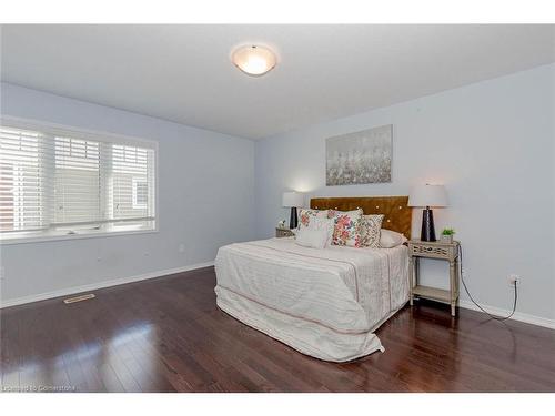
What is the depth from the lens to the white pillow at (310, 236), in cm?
294.7
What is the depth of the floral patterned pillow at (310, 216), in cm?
344.9
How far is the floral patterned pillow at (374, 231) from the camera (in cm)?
301.3
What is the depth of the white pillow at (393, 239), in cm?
294.9
